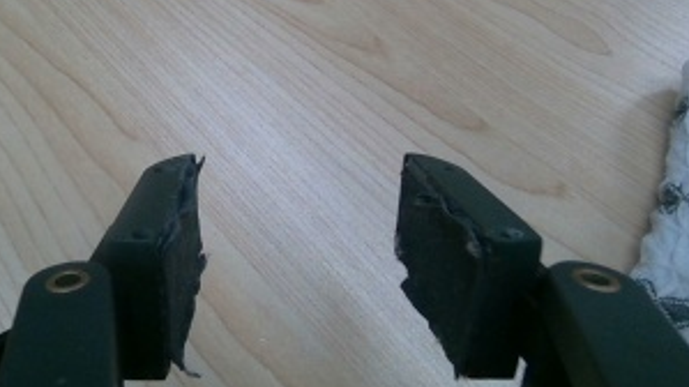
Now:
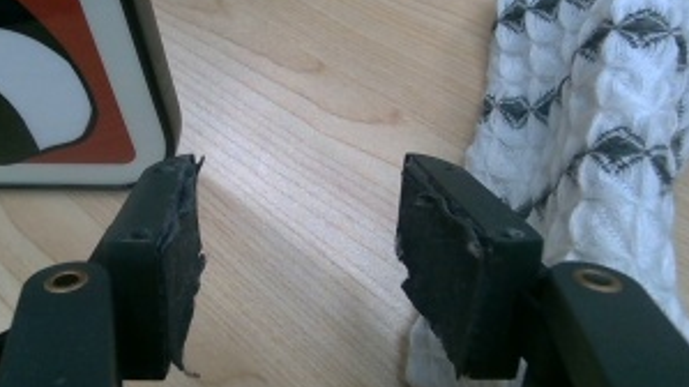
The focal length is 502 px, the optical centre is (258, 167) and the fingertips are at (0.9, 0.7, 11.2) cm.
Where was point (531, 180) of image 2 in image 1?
out of view
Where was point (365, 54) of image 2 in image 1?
[530, 118]
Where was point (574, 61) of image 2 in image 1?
out of view
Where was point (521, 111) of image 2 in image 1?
out of view
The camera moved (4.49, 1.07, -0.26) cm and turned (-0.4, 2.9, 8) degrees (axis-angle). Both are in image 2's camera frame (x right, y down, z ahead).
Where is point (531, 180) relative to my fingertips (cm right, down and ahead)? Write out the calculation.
Match in image 1: out of view, so can't triangulate
Depth ≈ 14.3 cm
Right of the camera = (x - centre x) · depth / focal length = (531 - 258) · 14.3 / 502 = 7.8 cm
Down from the camera = (y - centre y) · depth / focal length = (180 - 167) · 14.3 / 502 = 0.4 cm
Offset = (right, down, depth) - fingertips = (7.8, 0.4, 14.3) - (0.9, 0.7, 11.2) = (6.9, -0.3, 3.1) cm
Between the fingers? no
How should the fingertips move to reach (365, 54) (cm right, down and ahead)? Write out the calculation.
Match in image 1: (530, 118)
Lens distortion: small
Corrected for the turn = (530, 118) rotated by (0.4, -2.9, -8) degrees = (489, 81)
Shift in x = 489 - 365 = 124 px
Pixels from centre = 489 - 258 = 231 px
Depth = (focal length · move right - pixels from centre · move ahead) / shift = (502 · 4.49 - 231 · (-0.26)) / 124 = (2253.98 - (-60.06)) / 124 = 2314.04 / 124 = 18.7 cm
Right of the camera = (x - centre x) · depth / focal length = (365 - 258) · 18.7 / 502 = 4.0 cm
Down from the camera = (y - centre y) · depth / focal length = (54 - 167) · 18.7 / 502 = -4.2 cm
Offset = (right, down, depth) - fingertips = (4.0, -4.2, 18.7) - (0.9, 0.7, 11.2) = (3.1, -4.9, 7.5) cm
Between the fingers? no
